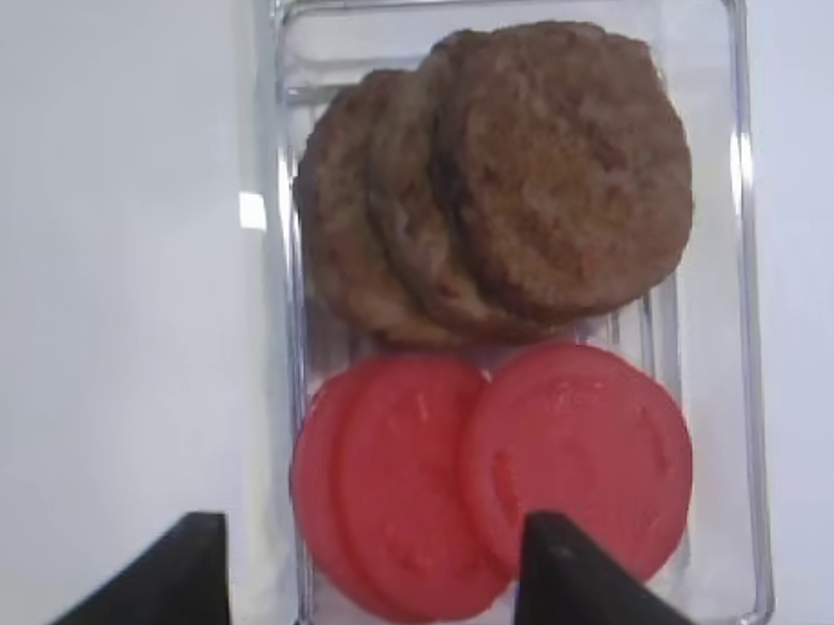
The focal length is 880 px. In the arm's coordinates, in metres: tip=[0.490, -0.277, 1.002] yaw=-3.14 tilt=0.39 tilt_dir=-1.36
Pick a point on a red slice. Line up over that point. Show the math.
Red slice: at (573, 433)
Going straight down, the gripper lands at: (410, 486)
Error right in the picture ≈ 0.050 m
Error up in the picture ≈ 0.015 m
Picture right, in the arm's axes = (cos(yaw), sin(yaw)) = (cos(-3.14), sin(-3.14)) = (-1.000, -0.002)
Picture up, in the arm's axes = (-sin(yaw), cos(yaw)) = (0.002, -1.000)
Move = error right × picture right + error up × picture up = 0.050 × (-1.000, -0.002) + 0.015 × (0.002, -1.000) = (-0.050, -0.015) m
Target = tip + move = (0.490, -0.277) + (-0.050, -0.015) = (0.440, -0.292) m
Length of the move = √((-0.050)² + (-0.015)²) = 0.052 m
Lined up before moving (within 0.02 m)? 0.052 ≥ 0.02, so no
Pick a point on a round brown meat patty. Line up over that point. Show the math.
Round brown meat patty: at (564, 158)
Going straight down, the gripper lands at: (410, 486)
Error right in the picture ≈ 0.043 m
Error up in the picture ≈ 0.095 m
Picture right, in the arm's axes = (cos(yaw), sin(yaw)) = (cos(-3.14), sin(-3.14)) = (-1.000, -0.002)
Picture up, in the arm's axes = (-sin(yaw), cos(yaw)) = (0.002, -1.000)
Move = error right × picture right + error up × picture up = 0.043 × (-1.000, -0.002) + 0.095 × (0.002, -1.000) = (-0.043, -0.095) m
Target = tip + move = (0.490, -0.277) + (-0.043, -0.095) = (0.447, -0.372) m
Length of the move = √((-0.043)² + (-0.095)²) = 0.104 m
Lined up before moving (within 0.02 m)? 0.104 ≥ 0.02, so no
